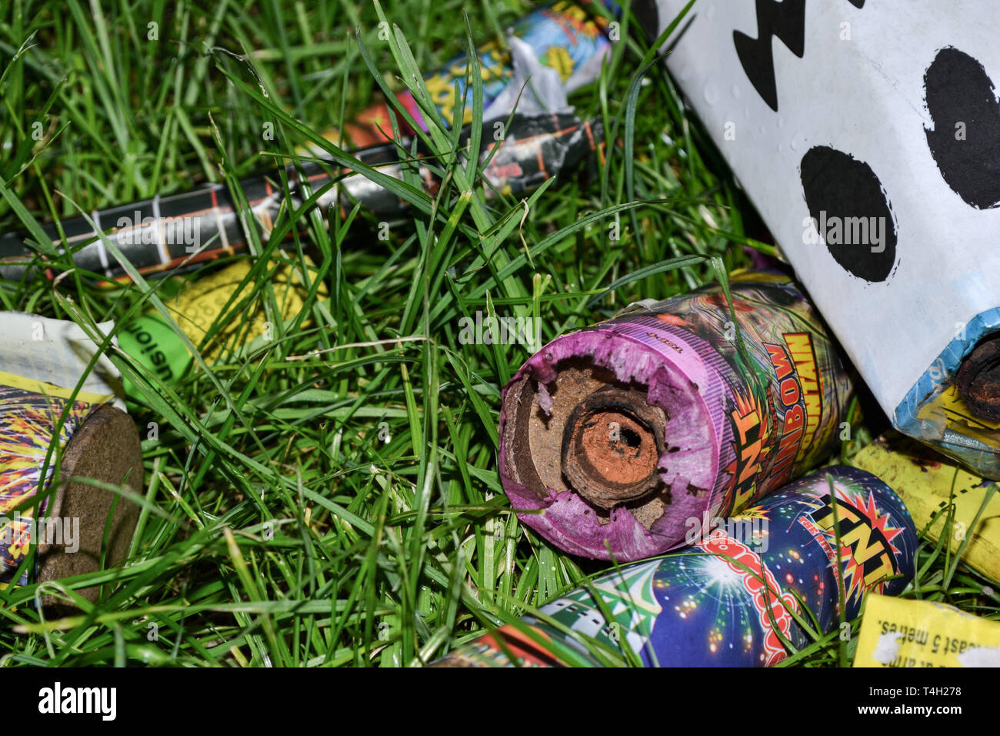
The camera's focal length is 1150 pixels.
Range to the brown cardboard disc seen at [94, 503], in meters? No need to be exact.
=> 0.27 m
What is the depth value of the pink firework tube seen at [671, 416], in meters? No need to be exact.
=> 0.24 m
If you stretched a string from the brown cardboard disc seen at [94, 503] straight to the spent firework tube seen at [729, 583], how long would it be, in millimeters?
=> 147 mm
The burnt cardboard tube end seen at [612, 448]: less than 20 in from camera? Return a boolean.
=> true
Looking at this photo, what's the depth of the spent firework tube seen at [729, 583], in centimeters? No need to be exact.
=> 25 cm
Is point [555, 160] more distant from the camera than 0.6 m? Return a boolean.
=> false
